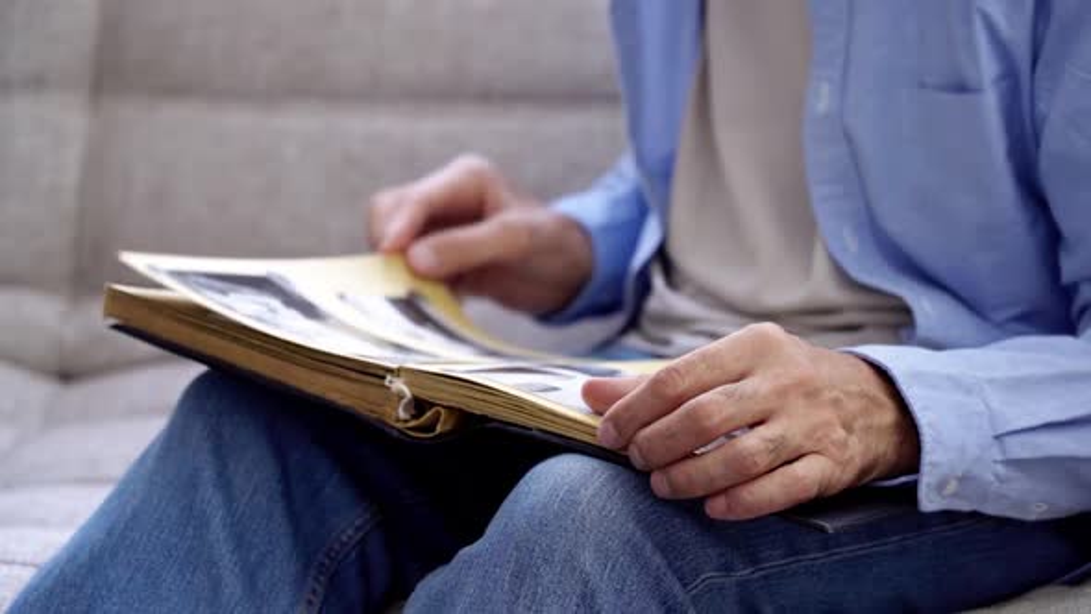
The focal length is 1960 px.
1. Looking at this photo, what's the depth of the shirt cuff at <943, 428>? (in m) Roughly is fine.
0.96
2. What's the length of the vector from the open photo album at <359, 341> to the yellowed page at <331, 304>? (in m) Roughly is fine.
0.09
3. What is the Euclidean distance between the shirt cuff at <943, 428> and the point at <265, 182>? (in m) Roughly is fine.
0.86
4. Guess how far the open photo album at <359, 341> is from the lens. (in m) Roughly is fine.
1.07
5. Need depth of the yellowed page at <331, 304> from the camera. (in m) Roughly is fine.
1.16
